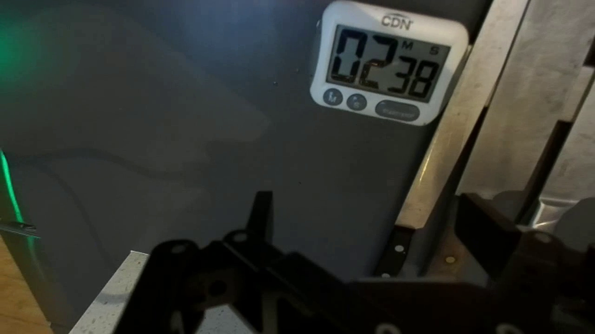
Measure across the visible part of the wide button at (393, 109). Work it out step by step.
True size ~ 2.6 cm
Opposite edges: (376, 106), (419, 115)
Size in pixels = sqrt((419 - 376)**2 + (115 - 106)**2) = 44 px
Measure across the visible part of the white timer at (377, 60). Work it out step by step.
True size ~ 7.7 cm
Opposite edges: (318, 49), (452, 76)
Size in pixels = sqrt((452 - 318)**2 + (76 - 49)**2) = 137 px
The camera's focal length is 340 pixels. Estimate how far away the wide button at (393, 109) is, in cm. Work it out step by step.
Distance = focal length * true size / size in pixels = 340 * 2.6 / 44 = 20.1 cm
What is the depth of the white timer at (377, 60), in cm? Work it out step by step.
Distance = focal length * true size / size in pixels = 340 * 7.7 / 137 = 19.1 cm
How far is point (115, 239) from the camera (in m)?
0.37
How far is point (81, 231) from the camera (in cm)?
37.7
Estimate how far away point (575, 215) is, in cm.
24.6
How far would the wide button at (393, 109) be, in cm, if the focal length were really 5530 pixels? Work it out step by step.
Distance = focal length * true size / size in pixels = 5530 * 2.6 / 44 = 326.8 cm
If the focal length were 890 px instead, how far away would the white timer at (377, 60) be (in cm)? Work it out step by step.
Distance = focal length * true size / size in pixels = 890 * 7.7 / 137 = 50.0 cm
